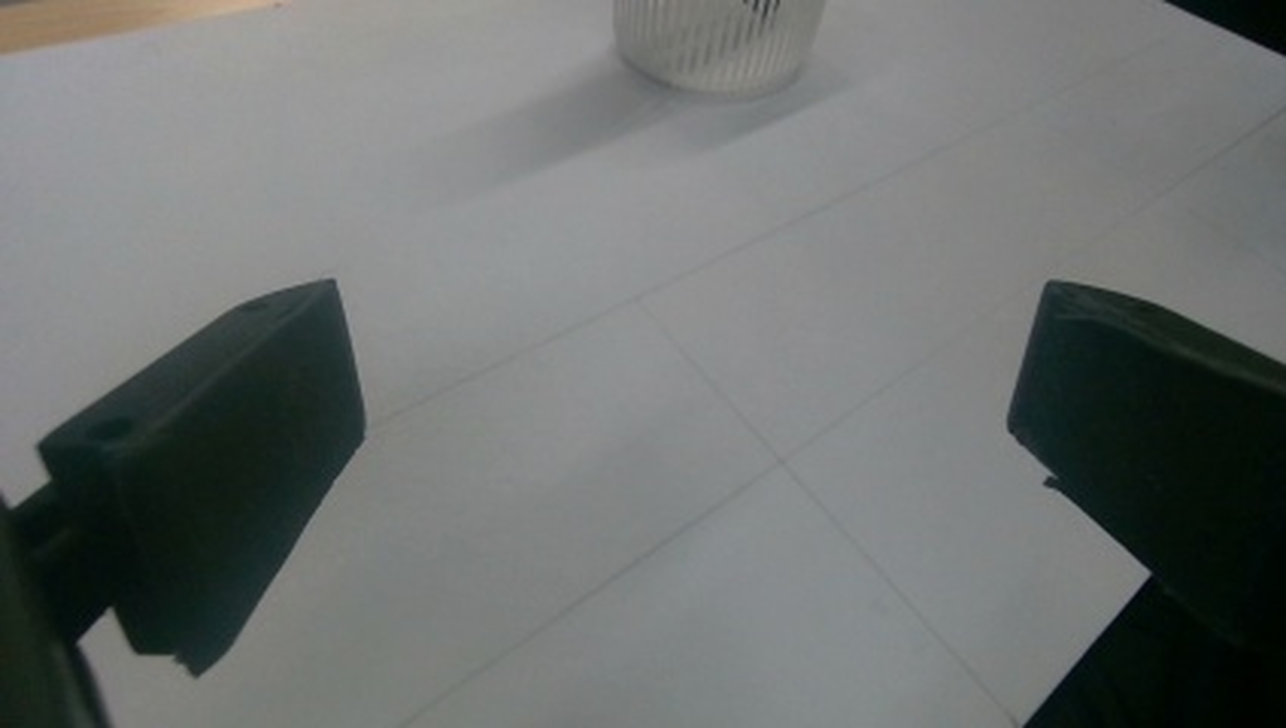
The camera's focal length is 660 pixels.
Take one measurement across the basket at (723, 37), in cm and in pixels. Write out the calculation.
Physical span ≈ 11.0 cm
Edges: (617, 48), (808, 48)
Apparent span = 808 - 617 = 191 px
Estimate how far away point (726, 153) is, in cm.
34.9
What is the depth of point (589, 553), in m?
0.217
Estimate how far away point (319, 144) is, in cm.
32.0
